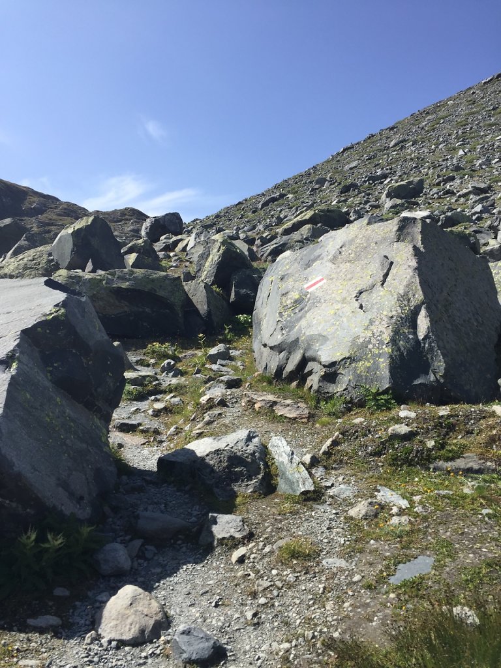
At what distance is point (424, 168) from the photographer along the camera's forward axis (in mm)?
47375

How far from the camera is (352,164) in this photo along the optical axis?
64.9 metres

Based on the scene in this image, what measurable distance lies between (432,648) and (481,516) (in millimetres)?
2836

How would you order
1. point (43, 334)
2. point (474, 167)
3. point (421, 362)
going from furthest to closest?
1. point (474, 167)
2. point (421, 362)
3. point (43, 334)

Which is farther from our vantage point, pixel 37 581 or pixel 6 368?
pixel 6 368

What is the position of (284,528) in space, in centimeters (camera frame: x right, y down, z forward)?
(53, 298, 741)

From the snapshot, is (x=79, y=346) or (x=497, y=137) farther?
(x=497, y=137)

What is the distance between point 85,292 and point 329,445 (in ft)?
42.2

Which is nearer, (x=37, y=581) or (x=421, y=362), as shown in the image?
(x=37, y=581)

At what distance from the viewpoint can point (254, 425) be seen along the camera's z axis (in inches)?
434

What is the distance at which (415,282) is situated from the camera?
11680mm

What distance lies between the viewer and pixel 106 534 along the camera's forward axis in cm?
743

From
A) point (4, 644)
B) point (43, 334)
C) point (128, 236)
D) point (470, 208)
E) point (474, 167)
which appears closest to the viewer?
point (4, 644)

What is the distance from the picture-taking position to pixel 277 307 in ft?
47.2

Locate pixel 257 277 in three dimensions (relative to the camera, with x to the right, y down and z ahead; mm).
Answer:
(317, -2608, 22297)

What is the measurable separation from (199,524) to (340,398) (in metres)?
4.27

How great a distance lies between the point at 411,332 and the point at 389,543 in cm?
548

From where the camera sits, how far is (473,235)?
22281mm

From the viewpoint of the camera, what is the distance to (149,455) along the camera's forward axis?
1086 cm

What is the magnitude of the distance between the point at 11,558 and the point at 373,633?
181 inches

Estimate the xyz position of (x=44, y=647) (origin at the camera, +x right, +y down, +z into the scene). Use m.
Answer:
(-2.31, 3.51, 5.41)

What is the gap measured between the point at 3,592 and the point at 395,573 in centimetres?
484

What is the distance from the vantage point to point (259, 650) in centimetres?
528
